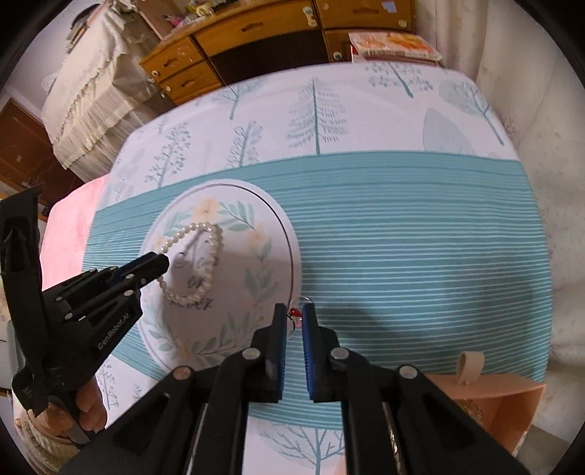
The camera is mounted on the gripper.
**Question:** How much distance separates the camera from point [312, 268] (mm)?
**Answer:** 165 mm.

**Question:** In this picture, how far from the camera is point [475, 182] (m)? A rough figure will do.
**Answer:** 0.14 m.

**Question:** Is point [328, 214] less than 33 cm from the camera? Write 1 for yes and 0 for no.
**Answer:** 1

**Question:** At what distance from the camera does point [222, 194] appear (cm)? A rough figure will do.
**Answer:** 21 cm.

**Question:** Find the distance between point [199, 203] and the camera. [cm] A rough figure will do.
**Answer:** 22 cm.

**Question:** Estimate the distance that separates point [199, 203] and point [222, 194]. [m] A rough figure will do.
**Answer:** 0.03 m.

